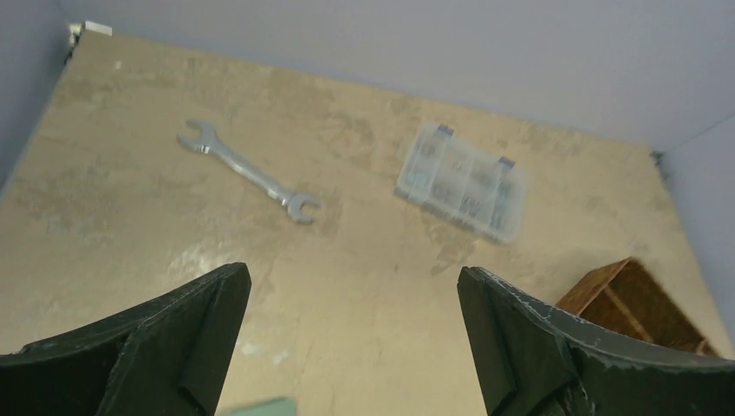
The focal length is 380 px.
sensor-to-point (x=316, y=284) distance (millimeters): 490
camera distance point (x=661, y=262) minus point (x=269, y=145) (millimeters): 136
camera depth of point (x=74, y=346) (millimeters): 68
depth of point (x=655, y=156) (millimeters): 859
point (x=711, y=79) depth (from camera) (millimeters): 656
